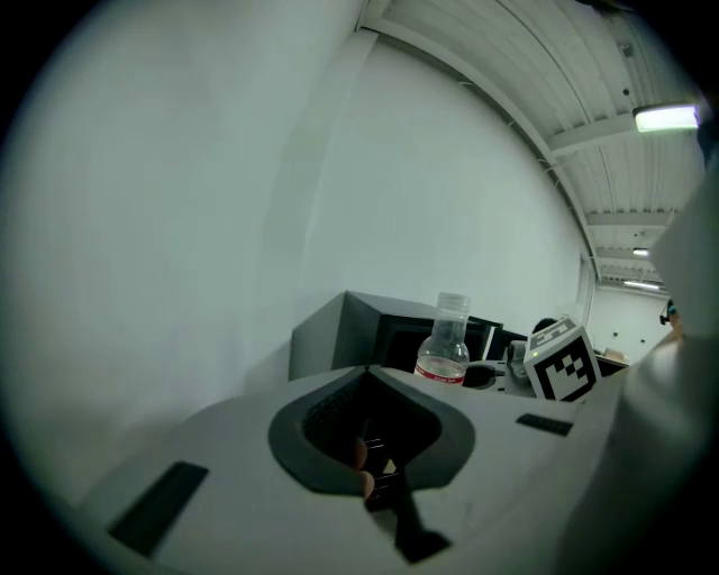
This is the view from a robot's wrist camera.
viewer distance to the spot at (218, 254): 37 cm
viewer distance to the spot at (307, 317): 61 cm
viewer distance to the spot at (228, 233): 39 cm
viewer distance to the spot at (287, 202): 50 cm
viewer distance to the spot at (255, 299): 49 cm
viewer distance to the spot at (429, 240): 73 cm
